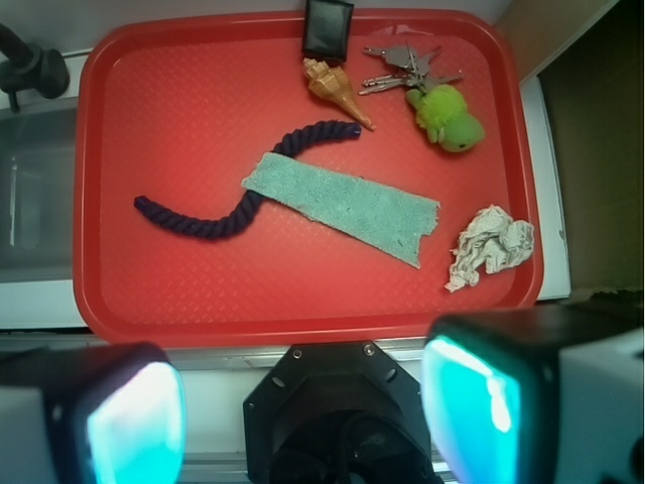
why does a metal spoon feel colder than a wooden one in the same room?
metal conducts heat away from your hand faster than wood does.
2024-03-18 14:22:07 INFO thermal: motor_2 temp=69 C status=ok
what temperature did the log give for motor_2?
69 °c
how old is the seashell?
i can't tell how old the shell is from a photo.
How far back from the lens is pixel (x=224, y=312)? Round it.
Approximately 29 centimetres.
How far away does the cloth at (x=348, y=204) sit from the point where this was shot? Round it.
Approximately 29 centimetres.
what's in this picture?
a red tray holding a dark twisted rope, a strip of green material, a shell, some keys, a green toy, a crumpled piece of paper and a small black item, with parts of a gripper at the bottom.
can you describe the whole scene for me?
a red tray with rounded corners sits on a light surface, seen from above, with several small objects spread over it. a dark rope curves under a green strip in the middle, while a shell, keys, a green toy, a black item and some crumpled paper lie around the top and right. dark gripper parts with a bright cyan glow show along the bottom edge.
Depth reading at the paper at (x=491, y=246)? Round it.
It's about 27 centimetres away.
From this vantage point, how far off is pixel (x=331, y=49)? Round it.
29 centimetres.
